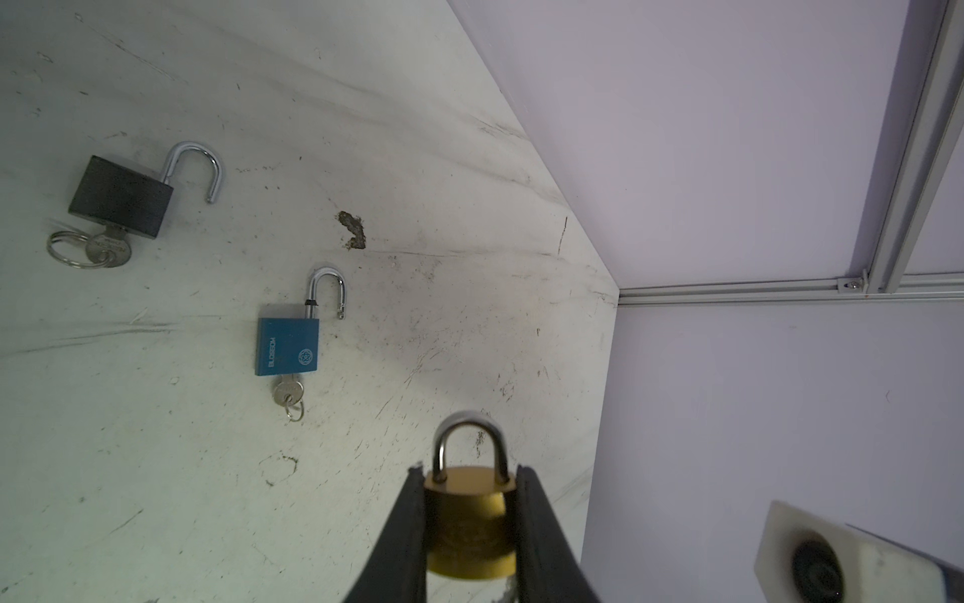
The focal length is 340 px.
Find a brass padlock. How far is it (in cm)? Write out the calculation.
Position in the image: (470, 495)
Endpoints: (425, 495), (514, 495)
Apparent size = 514 - 425 = 89 px
Physical size ≈ 2.2 cm
Distance = focal length * physical size / apparent size = 340 * 2.2 / 89 = 8.4 cm
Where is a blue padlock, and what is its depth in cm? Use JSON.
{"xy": [286, 335], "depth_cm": 22.4}
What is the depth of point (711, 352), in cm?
65.2
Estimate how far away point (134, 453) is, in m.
0.179
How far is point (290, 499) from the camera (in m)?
0.236
